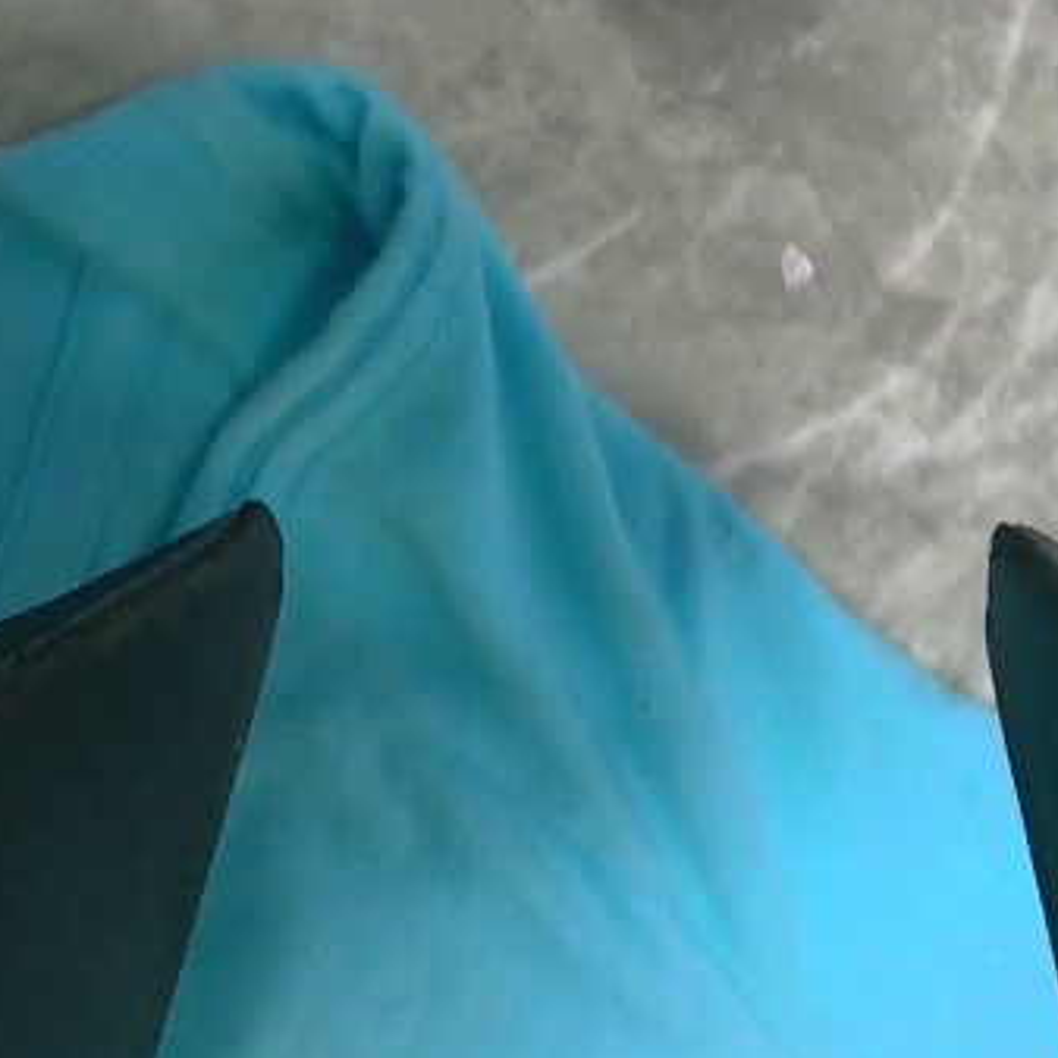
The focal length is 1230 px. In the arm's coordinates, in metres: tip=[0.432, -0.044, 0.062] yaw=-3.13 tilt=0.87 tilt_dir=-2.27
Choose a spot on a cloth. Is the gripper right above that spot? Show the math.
Cloth: at (607, 849)
Spot straight below the gripper: (490, 473)
Gap right in the picture ≈ 0.021 m
Gap up in the picture ≈ -0.071 m
Picture right, in the arm's axes = (cos(yaw), sin(yaw)) = (cos(-3.13), sin(-3.13)) = (-1.000, -0.012)
Picture up, in the arm's axes = (-sin(yaw), cos(yaw)) = (0.012, -1.000)
Move = gap right × picture right + gap up × picture up = 0.021 × (-1.000, -0.012) + (-0.071) × (0.012, -1.000) = (-0.022, 0.071) m
Goal = tip + move = (0.432, -0.044) + (-0.022, 0.071) = (0.410, 0.027) m
Distance to move = √((-0.022)² + 0.071²) = 0.074 m
Lined up (within 0.02 m)? 0.074 ≥ 0.02, so no
